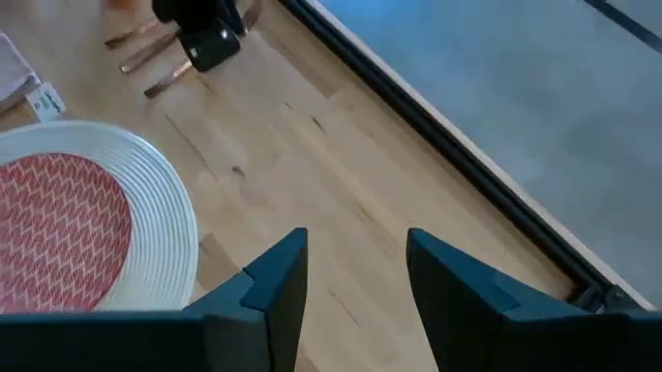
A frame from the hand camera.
The fingertips would draw level with the black frame rail at pixel (594, 292) after a forward move of 206 mm.
With the gripper as reference, the black frame rail at pixel (594, 292) sits to the right.
To face the black frame rail at pixel (594, 292) head-on, the arm should shift in its camera frame down.
